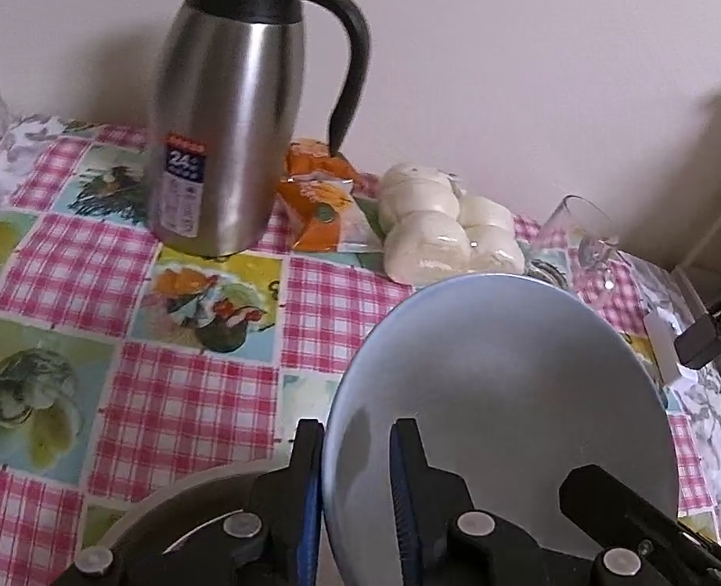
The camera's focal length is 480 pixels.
The spot at pixel (202, 77) is at a depth of 0.306 m.
From the camera's viewpoint, the farther of the spot at pixel (544, 139) and the spot at pixel (639, 530) is the spot at pixel (544, 139).
The 3D distance between the spot at pixel (446, 144) and the spot at pixel (639, 530) comes to 0.540 m.
In the comparison between the spot at pixel (446, 144) and the spot at pixel (550, 389), the closer to the camera is the spot at pixel (550, 389).
In camera coordinates, the spot at pixel (467, 78) has a depth of 0.518 m.
The 3D distance between the spot at pixel (544, 139) and the spot at pixel (550, 389) comes to 0.518 m.
